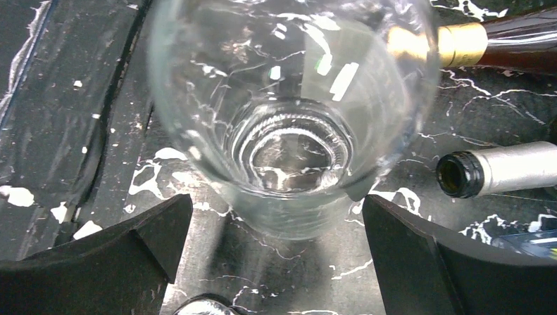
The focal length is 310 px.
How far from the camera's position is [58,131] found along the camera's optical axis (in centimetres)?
22.5

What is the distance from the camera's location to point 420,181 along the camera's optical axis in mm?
239

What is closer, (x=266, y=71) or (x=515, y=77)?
(x=266, y=71)

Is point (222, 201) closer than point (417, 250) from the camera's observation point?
No

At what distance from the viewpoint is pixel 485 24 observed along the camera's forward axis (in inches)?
8.44

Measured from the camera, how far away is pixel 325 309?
0.215 metres

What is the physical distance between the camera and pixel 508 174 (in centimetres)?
17.6

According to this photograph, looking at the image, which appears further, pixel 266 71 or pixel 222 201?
pixel 222 201

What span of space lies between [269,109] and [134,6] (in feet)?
0.548

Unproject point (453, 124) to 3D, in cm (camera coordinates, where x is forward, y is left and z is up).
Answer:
(25.2, -14.6, 2.8)

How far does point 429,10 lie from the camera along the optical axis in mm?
268

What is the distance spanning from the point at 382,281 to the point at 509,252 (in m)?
0.054

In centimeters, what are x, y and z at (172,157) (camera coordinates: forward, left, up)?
(22.6, 7.8, 0.0)

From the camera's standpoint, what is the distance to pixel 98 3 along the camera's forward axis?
247mm

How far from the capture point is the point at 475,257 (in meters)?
0.067

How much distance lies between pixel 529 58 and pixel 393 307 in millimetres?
215

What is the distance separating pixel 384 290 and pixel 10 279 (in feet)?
0.375
